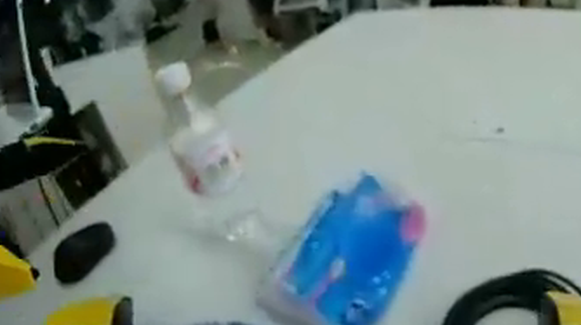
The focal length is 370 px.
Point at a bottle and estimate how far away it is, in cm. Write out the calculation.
Pixel: (207, 157)
Edges: (179, 169), (234, 145)
Apparent size = sqrt((234 - 179)^2 + (169 - 145)^2) = 60 px
Physical size: about 5.2 cm
Depth = focal length * physical size / apparent size = 370 * 5.2 / 60 = 32.1 cm
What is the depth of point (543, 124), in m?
0.383
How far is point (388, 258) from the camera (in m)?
0.276
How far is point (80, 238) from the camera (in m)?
0.354
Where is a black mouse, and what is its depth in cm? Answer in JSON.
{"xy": [79, 251], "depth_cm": 33.9}
